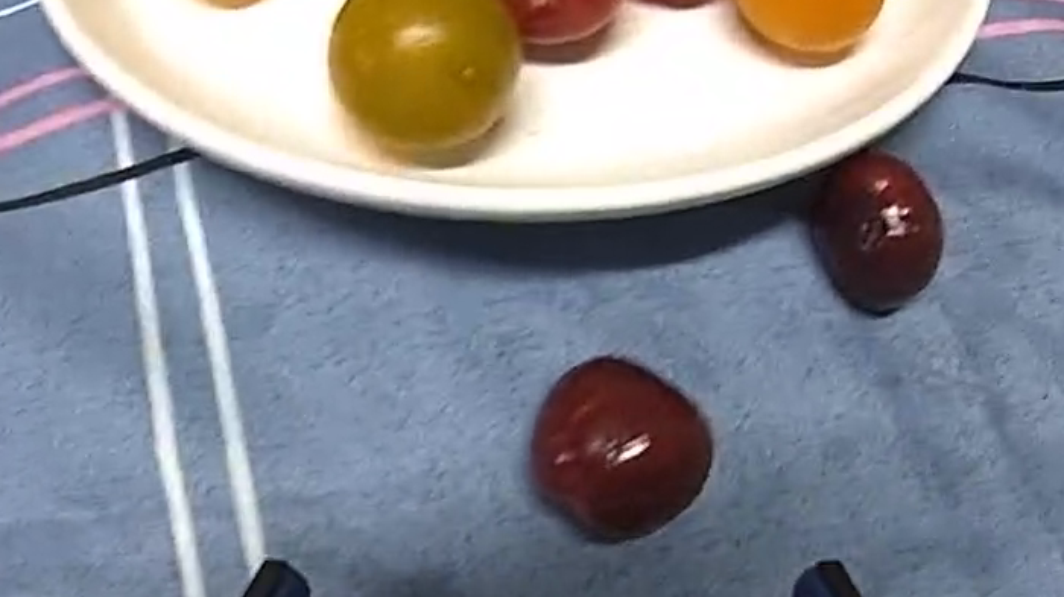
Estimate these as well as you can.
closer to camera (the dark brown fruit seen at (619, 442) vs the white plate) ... the dark brown fruit
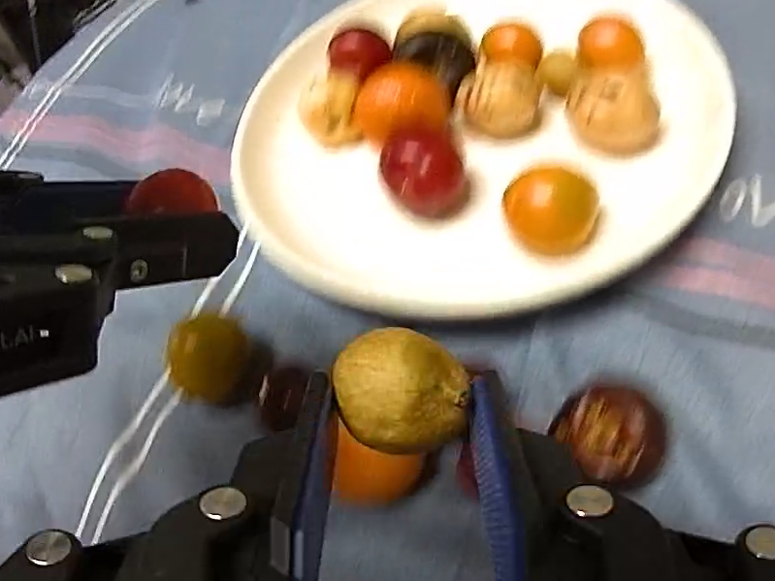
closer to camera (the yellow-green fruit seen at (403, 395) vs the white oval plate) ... the yellow-green fruit
